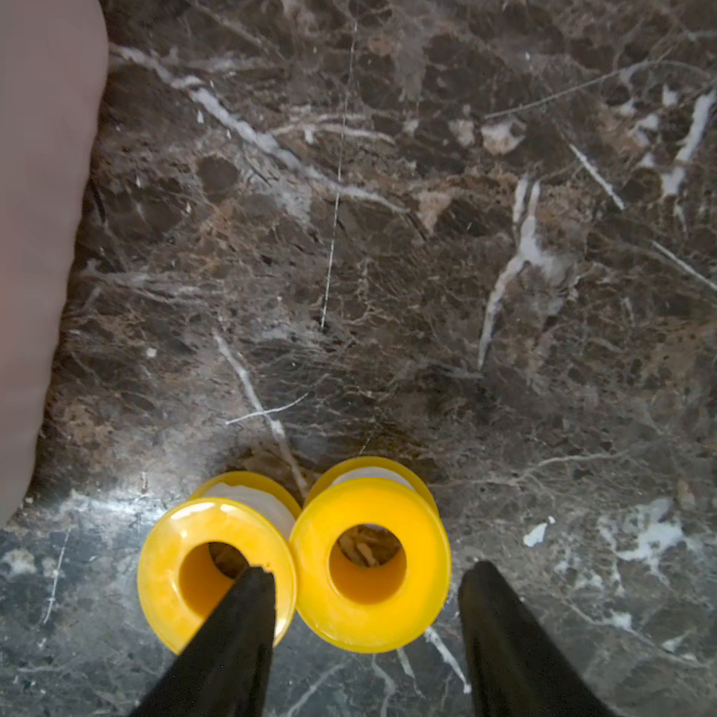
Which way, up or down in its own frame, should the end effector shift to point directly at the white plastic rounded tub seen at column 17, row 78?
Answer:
The gripper should go up.
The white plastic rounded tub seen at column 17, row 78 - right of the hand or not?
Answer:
No.
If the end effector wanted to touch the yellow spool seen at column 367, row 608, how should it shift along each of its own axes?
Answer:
Move 0.1 cm to the left, 4.9 cm down and 2.7 cm forward.
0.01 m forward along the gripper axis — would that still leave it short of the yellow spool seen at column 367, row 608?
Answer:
Yes.
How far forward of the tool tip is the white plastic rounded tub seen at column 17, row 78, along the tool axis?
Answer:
Estimated 6.7 cm.
